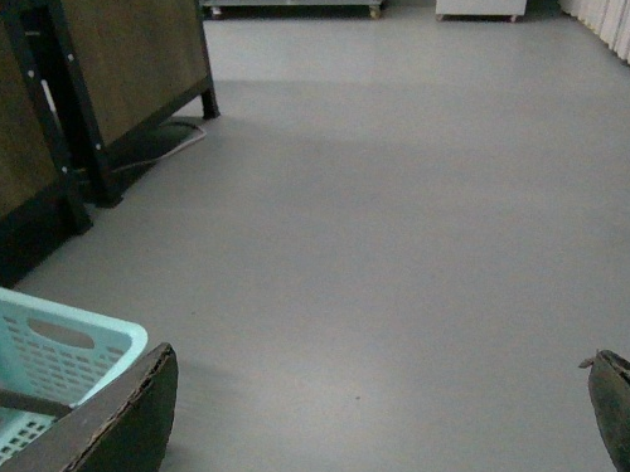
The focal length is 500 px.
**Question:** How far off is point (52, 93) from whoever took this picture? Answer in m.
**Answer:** 1.107

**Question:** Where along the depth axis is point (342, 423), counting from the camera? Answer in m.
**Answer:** 0.698

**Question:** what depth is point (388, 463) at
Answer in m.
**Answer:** 0.640

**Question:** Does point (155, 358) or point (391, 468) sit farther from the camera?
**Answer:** point (391, 468)

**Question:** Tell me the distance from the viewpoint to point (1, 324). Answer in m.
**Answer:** 0.652

